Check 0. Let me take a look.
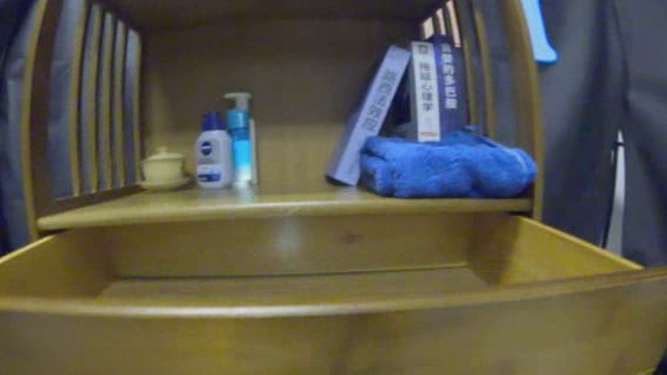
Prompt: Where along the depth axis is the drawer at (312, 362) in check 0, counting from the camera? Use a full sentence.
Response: The distance from the camera to the drawer at (312, 362) in check 0 is 130 millimetres.

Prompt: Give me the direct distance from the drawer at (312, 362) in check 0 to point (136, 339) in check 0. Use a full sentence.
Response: The vector from the drawer at (312, 362) in check 0 to point (136, 339) in check 0 has a length of 70 millimetres.

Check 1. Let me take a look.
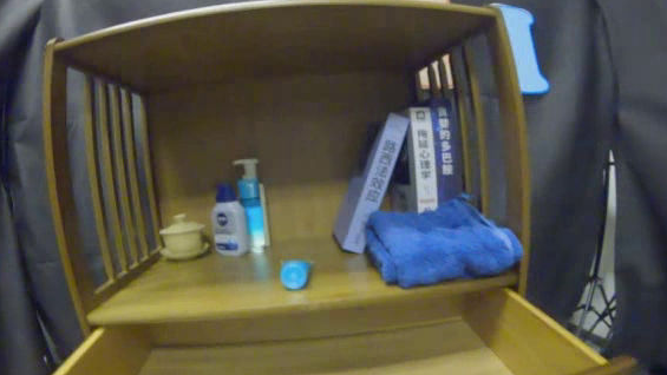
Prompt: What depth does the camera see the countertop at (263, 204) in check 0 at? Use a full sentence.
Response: In camera coordinates, the countertop at (263, 204) in check 0 has a depth of 358 millimetres.

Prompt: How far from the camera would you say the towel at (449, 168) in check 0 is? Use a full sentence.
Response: The towel at (449, 168) in check 0 is at a depth of 373 millimetres.

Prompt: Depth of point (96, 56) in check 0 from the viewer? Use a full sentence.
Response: The picture puts point (96, 56) in check 0 at a depth of 485 millimetres.

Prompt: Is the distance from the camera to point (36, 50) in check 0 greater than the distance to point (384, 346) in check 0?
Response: yes

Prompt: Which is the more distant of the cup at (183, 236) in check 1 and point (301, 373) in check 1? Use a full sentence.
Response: Of the cup at (183, 236) in check 1 and point (301, 373) in check 1, the one sitting further away is the cup at (183, 236) in check 1.

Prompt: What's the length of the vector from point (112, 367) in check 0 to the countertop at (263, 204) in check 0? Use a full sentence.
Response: The actual distance between point (112, 367) in check 0 and the countertop at (263, 204) in check 0 is close to 244 millimetres.

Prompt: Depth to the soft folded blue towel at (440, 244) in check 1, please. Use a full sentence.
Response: The soft folded blue towel at (440, 244) in check 1 sits 417 millimetres from the camera.

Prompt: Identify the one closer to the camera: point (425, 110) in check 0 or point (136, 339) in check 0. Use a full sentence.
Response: Of point (425, 110) in check 0 and point (136, 339) in check 0, the lower depth value goes to point (136, 339) in check 0.

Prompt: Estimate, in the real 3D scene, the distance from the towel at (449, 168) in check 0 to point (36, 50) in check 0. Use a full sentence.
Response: From the towel at (449, 168) in check 0 to point (36, 50) in check 0 it is 493 millimetres.

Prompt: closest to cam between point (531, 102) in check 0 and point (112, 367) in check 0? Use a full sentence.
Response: Comparing point (531, 102) in check 0 and point (112, 367) in check 0, the smaller distance from the camera belongs to point (112, 367) in check 0.

